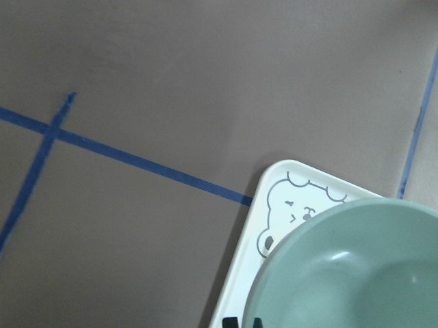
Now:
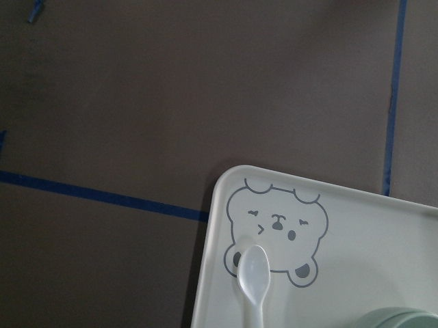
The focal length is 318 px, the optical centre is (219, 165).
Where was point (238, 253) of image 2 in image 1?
[270, 237]
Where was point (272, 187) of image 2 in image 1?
[309, 182]
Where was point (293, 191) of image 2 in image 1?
[325, 189]
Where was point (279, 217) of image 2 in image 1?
[310, 210]
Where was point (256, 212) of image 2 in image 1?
[291, 203]
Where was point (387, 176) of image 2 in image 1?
[403, 187]
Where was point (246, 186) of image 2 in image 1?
[287, 179]
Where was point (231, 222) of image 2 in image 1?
[269, 209]
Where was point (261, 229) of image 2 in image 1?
[293, 219]
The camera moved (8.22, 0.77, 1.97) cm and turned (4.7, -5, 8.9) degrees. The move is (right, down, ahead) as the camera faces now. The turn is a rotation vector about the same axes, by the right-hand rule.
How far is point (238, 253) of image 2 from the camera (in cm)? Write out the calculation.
Same point in image 1: (270, 237)
Lens distortion: small
Corrected for the turn = (270, 237) rotated by (-4.7, 5, -8.9) degrees = (313, 255)
Shift in x = 313 - 238 = 75 px
Pixels from centre = 313 - 219 = 94 px
Depth = (focal length * move right - pixels from centre * move ahead) / shift = (318 * 8.22 - 94 * 1.97) / 75 = (2613.96 - 185.18) / 75 = 2428.78 / 75 = 32.4 cm
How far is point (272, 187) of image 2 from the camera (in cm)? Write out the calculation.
Same point in image 1: (309, 182)
Lens distortion: small
Corrected for the turn = (309, 182) rotated by (-4.7, 5, -8.9) degrees = (344, 192)
Shift in x = 344 - 272 = 72 px
Pixels from centre = 344 - 219 = 125 px
Depth = (focal length * move right - pixels from centre * move ahead) / shift = (318 * 8.22 - 125 * 1.97) / 72 = (2613.96 - 246.25) / 72 = 2367.71 / 72 = 32.9 cm
